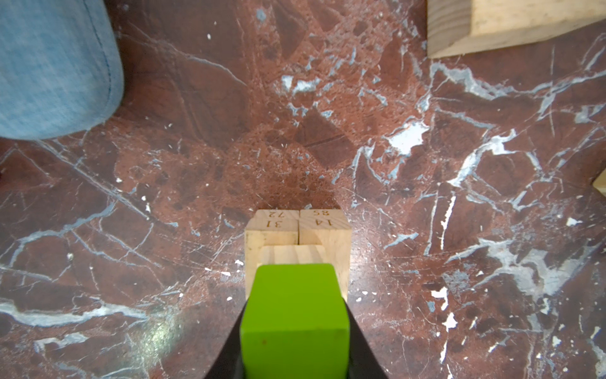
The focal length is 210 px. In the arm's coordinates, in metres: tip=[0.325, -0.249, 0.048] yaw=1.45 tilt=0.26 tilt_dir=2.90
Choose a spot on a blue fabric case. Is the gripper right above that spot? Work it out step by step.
Blue fabric case: at (55, 65)
Where the gripper would land: (297, 261)
Error right in the image ≈ -0.089 m
Error up in the image ≈ 0.094 m
Image right, in the arm's axes = (cos(yaw), sin(yaw)) = (cos(1.45), sin(1.45)) = (0.121, 0.993)
Image up, in the arm's axes = (-sin(yaw), cos(yaw)) = (-0.993, 0.121)
Move = error right × image right + error up × image up = -0.089 × (0.121, 0.993) + 0.094 × (-0.993, 0.121) = (-0.104, -0.077) m
Target = tip + move = (0.325, -0.249) + (-0.104, -0.077) = (0.221, -0.326) m
Distance to move = √((-0.104)² + (-0.077)²) = 0.129 m
Lined up (within 0.02 m)? 0.129 ≥ 0.02, so no
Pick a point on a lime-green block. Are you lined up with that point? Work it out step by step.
Lime-green block: at (295, 295)
Where the gripper would land: (297, 261)
Error right in the image ≈ -0.003 m
Error up in the image ≈ 0.026 m (measured parallel to the ground, though from here the point appears below the landing spot)
Image right, in the arm's axes = (cos(yaw), sin(yaw)) = (cos(1.45), sin(1.45)) = (0.121, 0.993)
Image up, in the arm's axes = (-sin(yaw), cos(yaw)) = (-0.993, 0.121)
Move = error right × image right + error up × image up = -0.003 × (0.121, 0.993) + 0.026 × (-0.993, 0.121) = (-0.026, 0.000) m
Target = tip + move = (0.325, -0.249) + (-0.026, 0.000) = (0.299, -0.249) m
Distance to move = √((-0.026)² + 0.000²) = 0.026 m
Lined up (within 0.02 m)? 0.026 ≥ 0.02, so no
